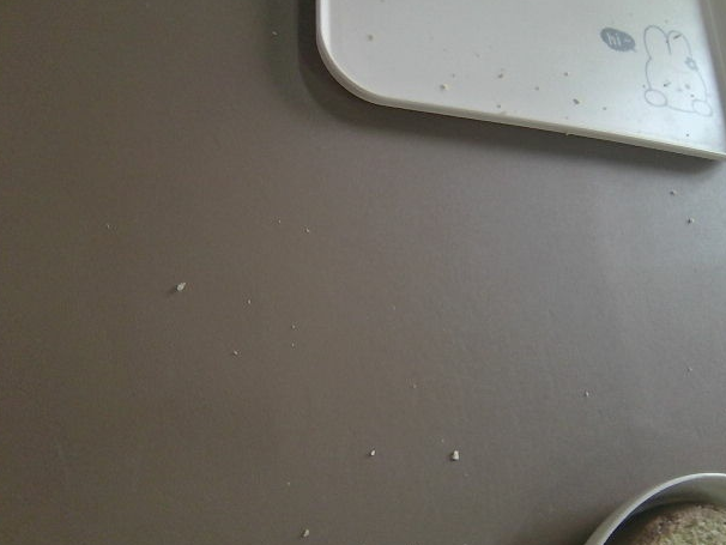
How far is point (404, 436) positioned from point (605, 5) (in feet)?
1.00

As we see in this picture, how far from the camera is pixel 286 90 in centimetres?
26.9

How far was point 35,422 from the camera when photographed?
20.2cm

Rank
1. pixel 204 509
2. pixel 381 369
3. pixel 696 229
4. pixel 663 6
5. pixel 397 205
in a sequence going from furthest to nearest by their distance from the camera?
pixel 663 6, pixel 696 229, pixel 397 205, pixel 381 369, pixel 204 509

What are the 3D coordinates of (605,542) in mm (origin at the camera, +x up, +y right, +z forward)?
(-119, 107, 243)

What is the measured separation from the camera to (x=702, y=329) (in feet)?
1.07

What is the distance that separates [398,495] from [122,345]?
13.1 cm

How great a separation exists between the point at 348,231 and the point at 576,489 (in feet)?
0.55

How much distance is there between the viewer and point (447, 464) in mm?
252

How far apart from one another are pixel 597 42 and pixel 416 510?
29.8 centimetres

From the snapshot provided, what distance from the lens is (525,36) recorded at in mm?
330

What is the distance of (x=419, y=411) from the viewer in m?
0.25

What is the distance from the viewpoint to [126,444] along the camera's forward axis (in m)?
0.21

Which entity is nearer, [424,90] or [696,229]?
[424,90]

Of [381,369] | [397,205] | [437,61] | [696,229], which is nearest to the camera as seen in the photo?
[381,369]

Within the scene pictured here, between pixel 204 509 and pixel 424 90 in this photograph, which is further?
pixel 424 90

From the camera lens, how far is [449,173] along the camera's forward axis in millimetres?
290

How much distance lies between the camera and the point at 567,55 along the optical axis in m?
0.34

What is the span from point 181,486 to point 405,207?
15.9 centimetres

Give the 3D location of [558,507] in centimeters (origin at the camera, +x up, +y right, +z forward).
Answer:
(-11.3, 9.4, 26.6)

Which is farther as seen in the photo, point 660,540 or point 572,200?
point 572,200

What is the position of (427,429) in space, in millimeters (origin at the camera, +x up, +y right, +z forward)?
(-71, 29, 253)

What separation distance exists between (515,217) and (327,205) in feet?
0.34
